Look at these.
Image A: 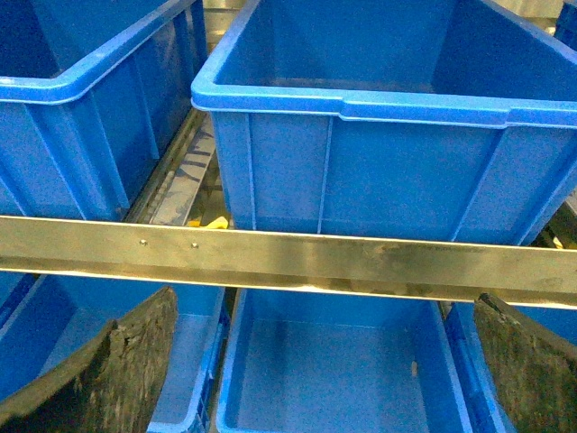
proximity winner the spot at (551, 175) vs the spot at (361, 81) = The spot at (551, 175)
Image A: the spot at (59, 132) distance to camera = 12.4 inches
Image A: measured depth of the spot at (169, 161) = 19.4 inches
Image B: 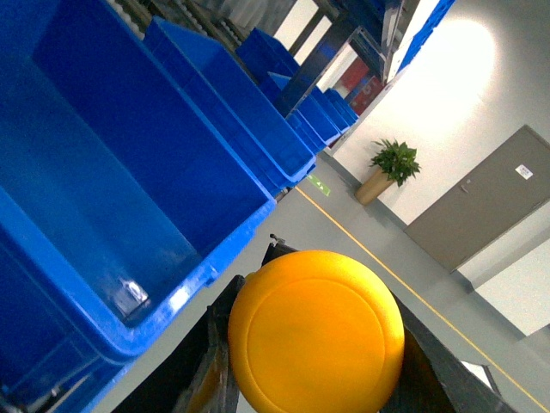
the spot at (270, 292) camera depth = 2.8 inches
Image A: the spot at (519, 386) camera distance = 3.3 inches
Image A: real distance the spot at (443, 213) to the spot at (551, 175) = 3.7 inches
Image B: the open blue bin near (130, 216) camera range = 20.5 inches
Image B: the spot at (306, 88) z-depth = 38.7 inches
